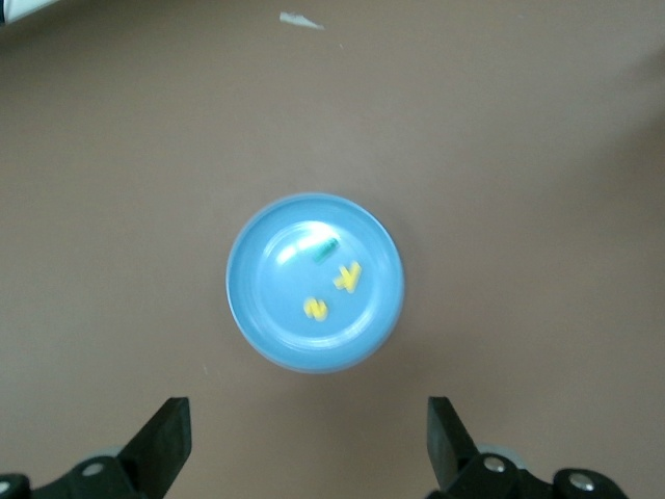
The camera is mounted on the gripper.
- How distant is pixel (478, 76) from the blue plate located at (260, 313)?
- 377mm
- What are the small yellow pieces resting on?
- They're on the blue plate.
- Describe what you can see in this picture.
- A round blue plate holding two small yellow pieces and a teal piece sits on a plain brownish surface, with two dark gripper fingers at the bottom edge.
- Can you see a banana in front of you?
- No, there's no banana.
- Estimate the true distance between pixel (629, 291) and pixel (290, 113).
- 449mm
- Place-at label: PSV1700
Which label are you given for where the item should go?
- The item should go to PSV1700.
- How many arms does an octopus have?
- An octopus has eight arms.
